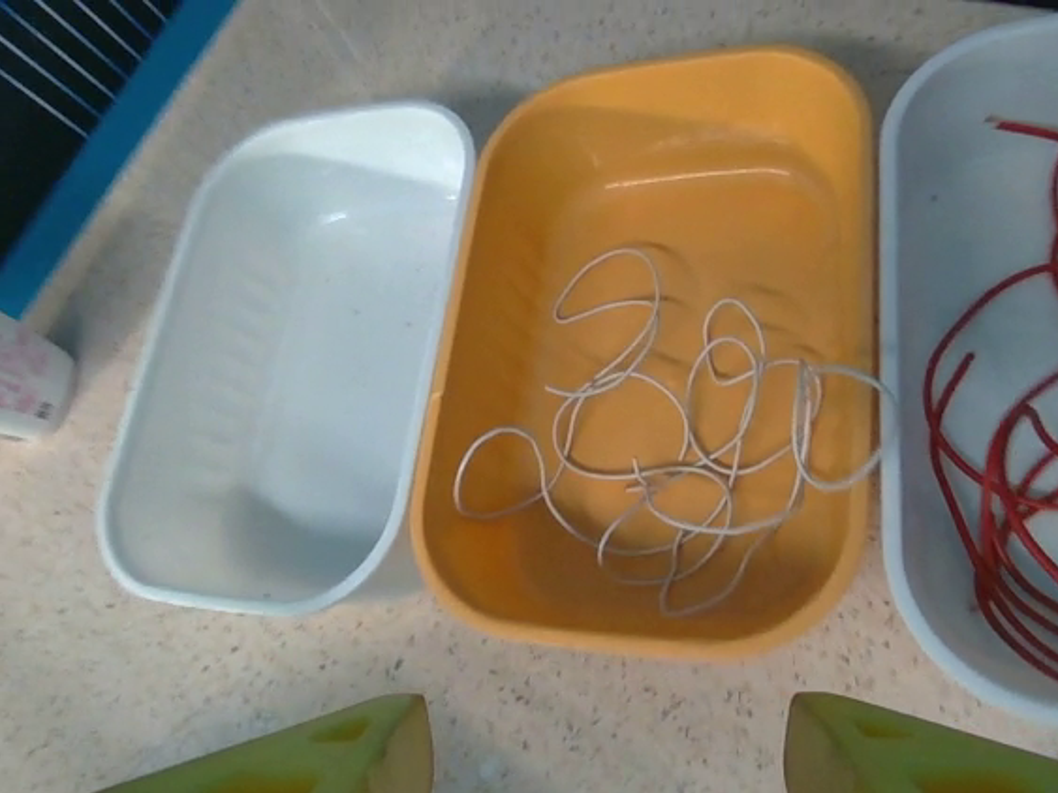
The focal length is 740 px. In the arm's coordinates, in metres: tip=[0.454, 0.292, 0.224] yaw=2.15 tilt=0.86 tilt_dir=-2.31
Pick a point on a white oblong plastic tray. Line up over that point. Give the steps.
White oblong plastic tray: pixel (258, 489)
Going straight down, the gripper lands at: (761, 735)
Gap right in the image: about -0.248 m
Gap up in the image: about 0.123 m
Image right, in the arm's axes = (cos(yaw), sin(yaw)) = (cos(2.15), sin(2.15)) = (-0.547, 0.837)
Image up, in the arm's axes = (-sin(yaw), cos(yaw)) = (-0.837, -0.547)
Move = gap right * image right + gap up * image up = -0.248 * (-0.547, 0.837) + 0.123 * (-0.837, -0.547) = (0.033, -0.275) m
Target = tip + move = (0.454, 0.292) + (0.033, -0.275) = (0.487, 0.017) m
Distance to move = sqrt(0.033^2 + (-0.275)^2) = 0.277 m
Lined up to begin with (within 0.02 m)? 0.277 >= 0.02, so no
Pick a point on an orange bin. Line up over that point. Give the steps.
Orange bin: pixel (726, 164)
Going straight down, the gripper lands at: (761, 735)
Gap right in the image: about 0.008 m (measured parallel to the ground, though from here the point appears left of the landing spot)
Gap up in the image: about 0.253 m
Image right, in the arm's axes = (cos(yaw), sin(yaw)) = (cos(2.15), sin(2.15)) = (-0.547, 0.837)
Image up, in the arm's axes = (-sin(yaw), cos(yaw)) = (-0.837, -0.547)
Move = gap right * image right + gap up * image up = 0.008 * (-0.547, 0.837) + 0.253 * (-0.837, -0.547) = (-0.216, -0.132) m
Target = tip + move = (0.454, 0.292) + (-0.216, -0.132) = (0.238, 0.160) m
Distance to move = sqrt((-0.216)^2 + (-0.132)^2) = 0.253 m
Lined up to begin with (within 0.02 m)? 0.253 >= 0.02, so no
